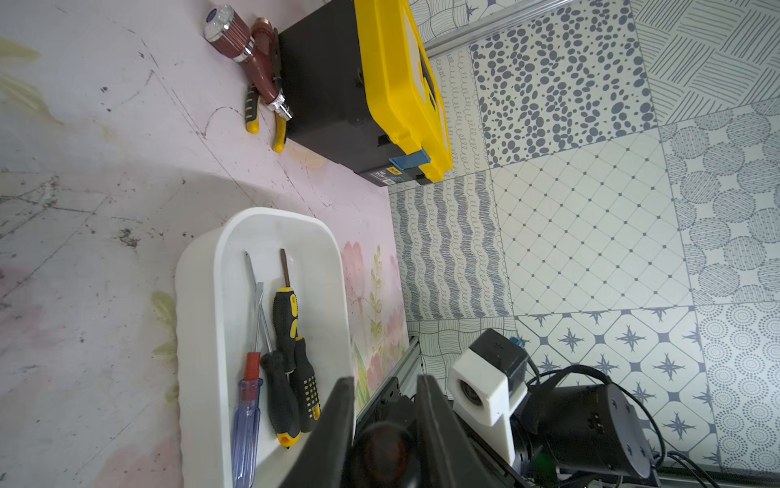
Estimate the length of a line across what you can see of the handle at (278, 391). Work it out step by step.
True size: about 9.0 cm
Edges: (271, 353), (289, 446)
Size in pixels = sqrt((289 - 271)^2 + (446 - 353)^2) = 95 px
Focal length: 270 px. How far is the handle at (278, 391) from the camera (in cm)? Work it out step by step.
Depth = focal length * true size / size in pixels = 270 * 9.0 / 95 = 25.6 cm
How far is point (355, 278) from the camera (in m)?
0.503
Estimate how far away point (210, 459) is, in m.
0.178
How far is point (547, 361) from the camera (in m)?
0.671
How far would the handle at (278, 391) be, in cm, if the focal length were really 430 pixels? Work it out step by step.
Depth = focal length * true size / size in pixels = 430 * 9.0 / 95 = 40.7 cm
